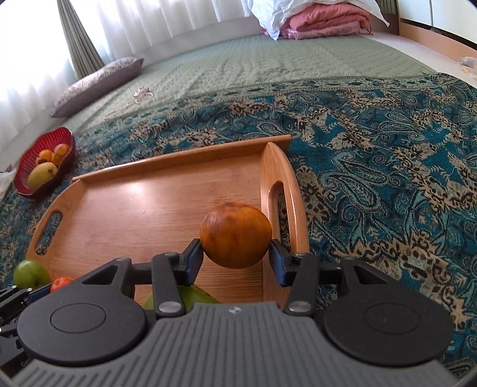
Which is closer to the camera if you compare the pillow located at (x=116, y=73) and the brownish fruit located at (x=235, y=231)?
the brownish fruit
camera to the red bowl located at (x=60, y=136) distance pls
18 inches
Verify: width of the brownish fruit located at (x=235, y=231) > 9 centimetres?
nope
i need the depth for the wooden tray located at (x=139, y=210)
10 inches
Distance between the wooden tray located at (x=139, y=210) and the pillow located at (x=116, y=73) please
46 inches
